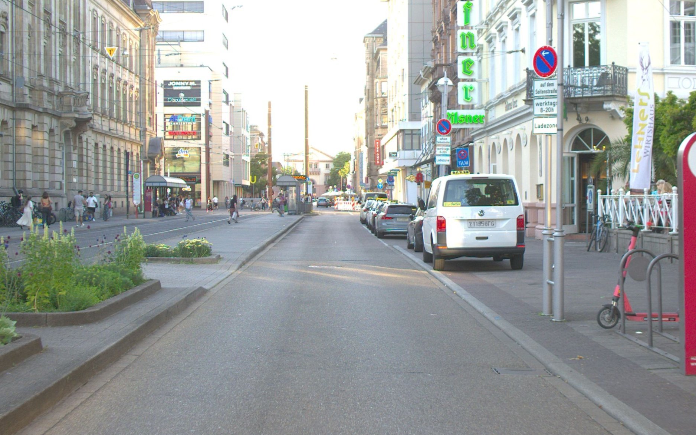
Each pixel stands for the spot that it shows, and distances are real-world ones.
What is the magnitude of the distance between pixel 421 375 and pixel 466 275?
1301 cm

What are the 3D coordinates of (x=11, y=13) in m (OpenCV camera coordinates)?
(-17.52, -10.56, 66.07)

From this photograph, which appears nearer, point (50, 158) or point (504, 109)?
point (504, 109)

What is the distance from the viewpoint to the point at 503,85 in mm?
55169

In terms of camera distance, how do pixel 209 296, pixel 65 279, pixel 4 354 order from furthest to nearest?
pixel 209 296
pixel 65 279
pixel 4 354

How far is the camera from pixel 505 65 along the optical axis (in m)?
55.1

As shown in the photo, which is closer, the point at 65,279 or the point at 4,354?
the point at 4,354

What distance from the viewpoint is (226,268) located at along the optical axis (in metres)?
25.6

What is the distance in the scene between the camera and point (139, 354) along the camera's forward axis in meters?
12.0

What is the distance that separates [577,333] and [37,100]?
191 feet

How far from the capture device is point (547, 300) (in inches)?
724

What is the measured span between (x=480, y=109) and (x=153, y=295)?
134 feet

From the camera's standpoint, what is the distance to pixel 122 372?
1089 centimetres

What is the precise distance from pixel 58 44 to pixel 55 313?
210ft

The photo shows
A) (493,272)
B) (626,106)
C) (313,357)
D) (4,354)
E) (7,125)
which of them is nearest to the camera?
(4,354)

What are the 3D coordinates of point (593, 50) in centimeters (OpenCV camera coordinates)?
(882, -598, 4580)

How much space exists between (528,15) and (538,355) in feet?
118

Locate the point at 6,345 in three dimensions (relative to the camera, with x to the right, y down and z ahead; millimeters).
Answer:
(-2822, 1055, 10512)

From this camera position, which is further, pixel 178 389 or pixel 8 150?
pixel 8 150

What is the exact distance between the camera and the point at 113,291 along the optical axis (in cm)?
1566

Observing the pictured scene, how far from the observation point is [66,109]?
73.8 metres

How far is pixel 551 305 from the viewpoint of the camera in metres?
17.6

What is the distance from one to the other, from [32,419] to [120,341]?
11.5ft
